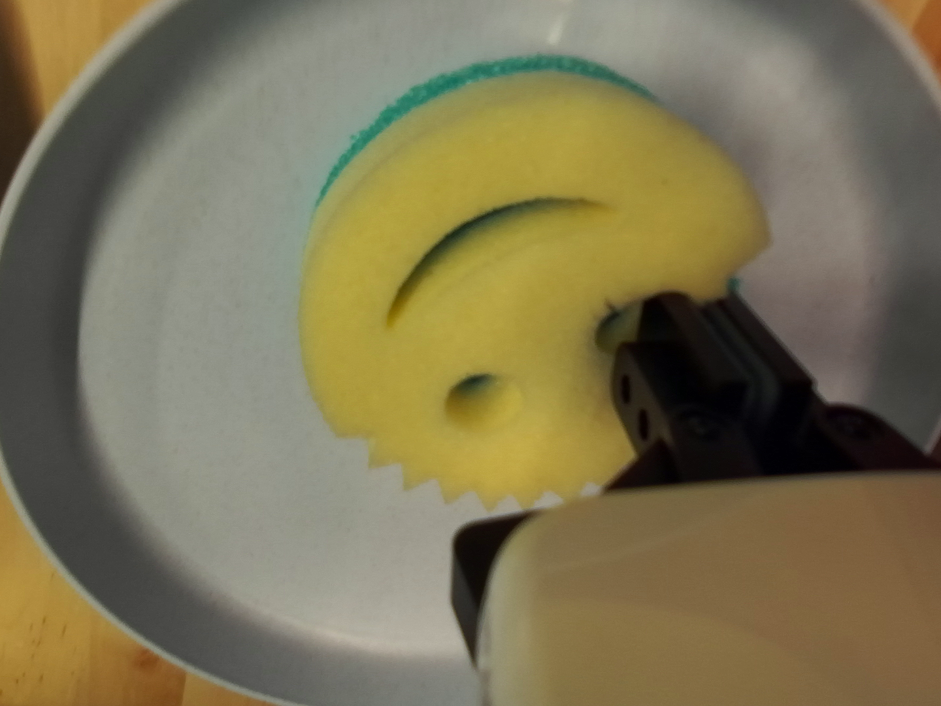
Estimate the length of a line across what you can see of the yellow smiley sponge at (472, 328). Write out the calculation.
True span ≈ 9.7 cm
Opposite edges: (388, 463), (627, 85)
Span in pixels = √((627 - 388)² + (463 - 85)²) = 447 px
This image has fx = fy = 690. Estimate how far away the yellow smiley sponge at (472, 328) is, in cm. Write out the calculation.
Distance = focal length × true span / span in pixels = 690 × 9.7 / 447 = 15.0 cm
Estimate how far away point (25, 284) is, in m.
0.162
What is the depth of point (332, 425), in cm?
16.1
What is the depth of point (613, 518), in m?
0.075
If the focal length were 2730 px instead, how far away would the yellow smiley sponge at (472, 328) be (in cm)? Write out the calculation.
Distance = focal length × true span / span in pixels = 2730 × 9.7 / 447 = 59.2 cm
